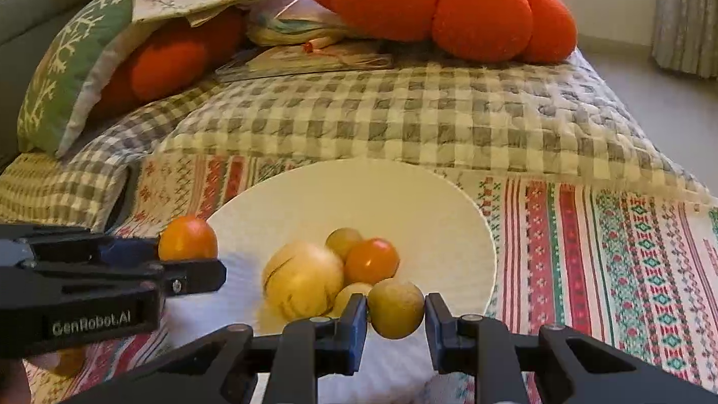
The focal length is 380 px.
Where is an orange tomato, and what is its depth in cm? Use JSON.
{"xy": [373, 260], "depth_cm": 23.6}
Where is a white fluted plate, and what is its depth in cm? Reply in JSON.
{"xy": [438, 230], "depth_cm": 25.1}
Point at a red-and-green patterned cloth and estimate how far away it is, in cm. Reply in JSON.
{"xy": [697, 290], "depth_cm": 21.6}
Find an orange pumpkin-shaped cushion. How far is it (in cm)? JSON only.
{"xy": [480, 10], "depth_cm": 35.0}
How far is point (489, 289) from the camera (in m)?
0.195
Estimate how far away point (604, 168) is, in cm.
29.1
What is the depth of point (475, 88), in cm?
35.0
